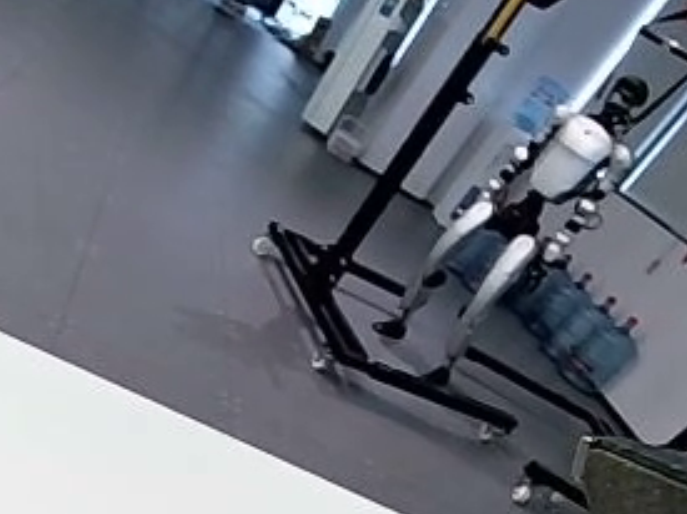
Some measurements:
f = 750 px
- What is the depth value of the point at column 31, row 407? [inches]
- 14.6 in
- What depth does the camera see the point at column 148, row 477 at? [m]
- 0.379 m
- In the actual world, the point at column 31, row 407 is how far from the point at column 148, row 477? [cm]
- 7.1 cm
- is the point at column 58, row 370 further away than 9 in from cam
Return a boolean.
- true
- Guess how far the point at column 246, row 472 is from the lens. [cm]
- 43.5 cm
